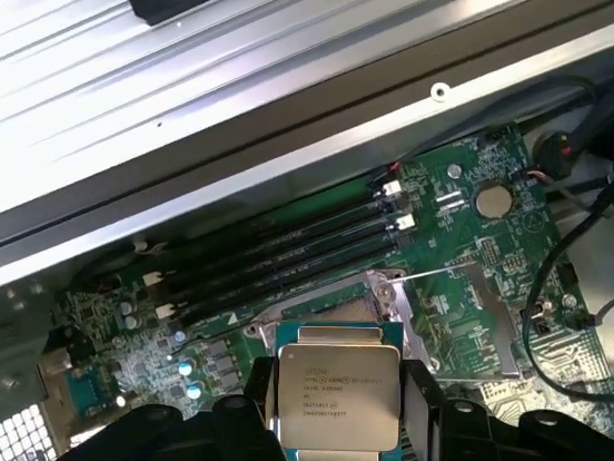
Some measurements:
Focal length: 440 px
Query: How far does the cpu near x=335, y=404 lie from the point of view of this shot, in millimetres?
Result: The cpu near x=335, y=404 sits about 135 millimetres away.
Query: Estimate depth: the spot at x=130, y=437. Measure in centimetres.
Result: The spot at x=130, y=437 sits about 8.8 centimetres away.
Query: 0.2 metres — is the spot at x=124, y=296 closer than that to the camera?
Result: no
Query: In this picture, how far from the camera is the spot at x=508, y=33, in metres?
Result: The spot at x=508, y=33 sits about 0.112 metres away.
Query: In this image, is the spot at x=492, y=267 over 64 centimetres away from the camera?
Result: no
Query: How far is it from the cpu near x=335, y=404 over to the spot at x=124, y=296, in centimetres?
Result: 18.9 centimetres or so.
